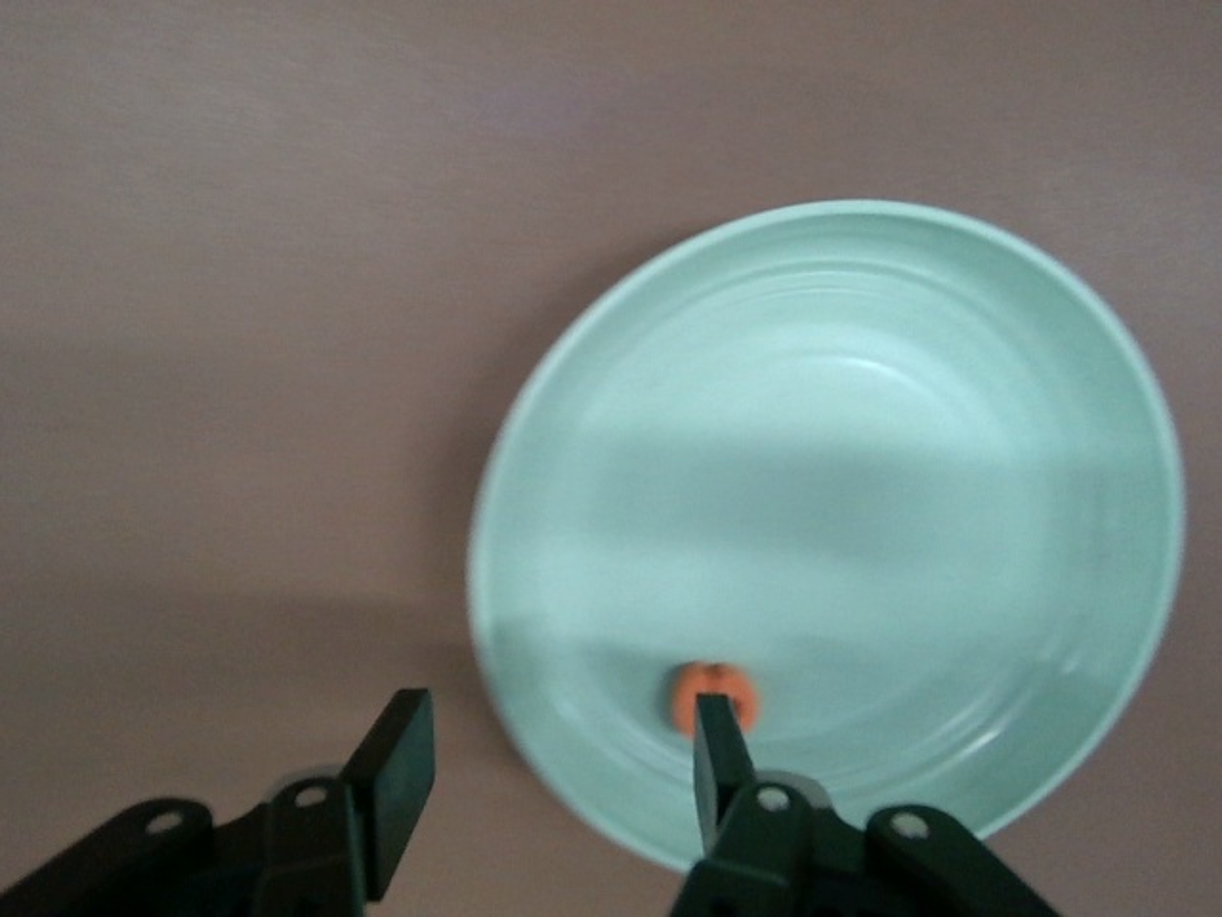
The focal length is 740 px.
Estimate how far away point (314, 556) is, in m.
0.22
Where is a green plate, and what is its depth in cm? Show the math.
Position in the image: (860, 461)
Edge pixels: (468, 568), (1182, 488)
Size in pixels = √((1182 - 468)² + (568 - 488)²) = 718 px
Real size ≈ 19.7 cm
Distance from the camera = focal length · real size / size in pixels = 740 · 19.7 / 718 = 20.3 cm
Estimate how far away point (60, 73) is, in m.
0.19
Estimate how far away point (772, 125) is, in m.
0.20
